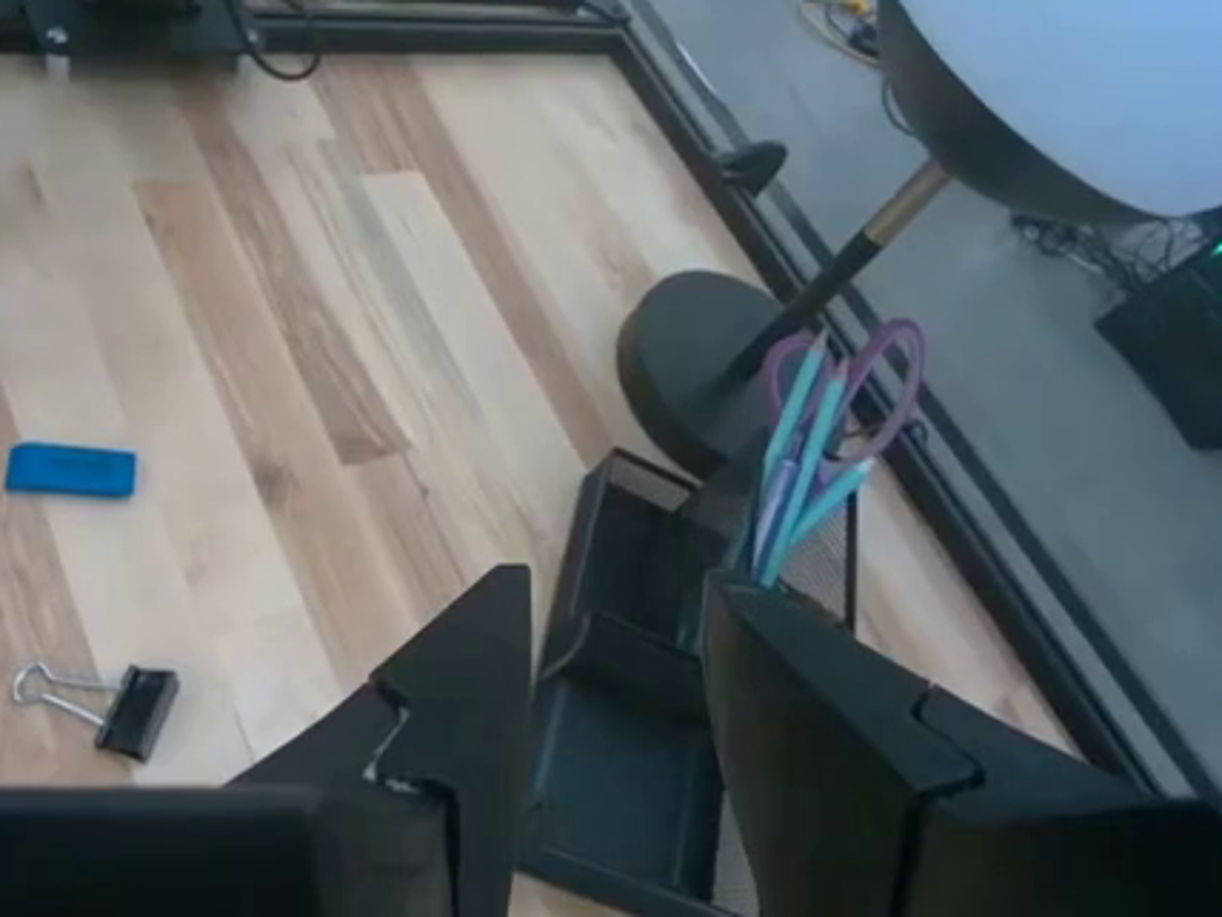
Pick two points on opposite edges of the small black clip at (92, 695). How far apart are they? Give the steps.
Real size ≈ 5.8 cm
Edge pixels: (19, 671), (163, 719)
Size in pixels = √((163 - 19)² + (719 - 671)²) = 152 px
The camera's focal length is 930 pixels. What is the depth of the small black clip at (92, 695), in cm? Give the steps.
Depth = focal length × real size / size in pixels = 930 × 5.8 / 152 = 35.5 cm
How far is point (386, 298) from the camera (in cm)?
51.9
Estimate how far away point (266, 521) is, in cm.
42.3
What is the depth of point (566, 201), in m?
0.626
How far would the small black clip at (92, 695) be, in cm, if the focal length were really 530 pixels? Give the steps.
Depth = focal length × real size / size in pixels = 530 × 5.8 / 152 = 20.2 cm
